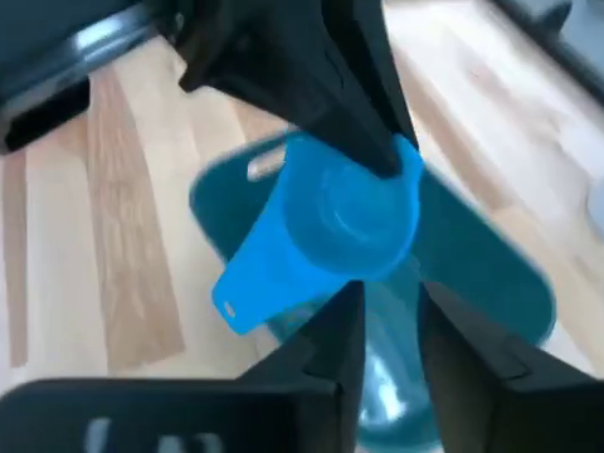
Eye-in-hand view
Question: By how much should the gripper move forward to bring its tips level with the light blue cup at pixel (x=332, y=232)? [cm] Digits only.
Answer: 5.7

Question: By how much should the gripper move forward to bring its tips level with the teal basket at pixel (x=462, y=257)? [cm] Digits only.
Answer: 16.5

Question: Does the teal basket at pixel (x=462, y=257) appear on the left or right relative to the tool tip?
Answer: right

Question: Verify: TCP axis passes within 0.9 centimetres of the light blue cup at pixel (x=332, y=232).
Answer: nope

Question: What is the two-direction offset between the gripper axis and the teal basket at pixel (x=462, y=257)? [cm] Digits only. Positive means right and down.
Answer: 6.5, 6.3

